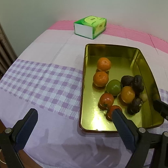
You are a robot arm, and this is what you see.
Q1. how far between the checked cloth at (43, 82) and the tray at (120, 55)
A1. Best guess: 25.4 cm.

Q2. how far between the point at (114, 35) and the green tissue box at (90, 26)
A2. Best guess: 13.6 cm.

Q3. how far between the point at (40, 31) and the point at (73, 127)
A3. Best guess: 73.1 cm.

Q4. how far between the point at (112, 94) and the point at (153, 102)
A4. Best guess: 11.1 cm.

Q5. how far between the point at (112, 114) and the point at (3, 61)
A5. Best guess: 115.8 cm.

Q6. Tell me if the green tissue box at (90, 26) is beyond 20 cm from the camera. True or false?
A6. True

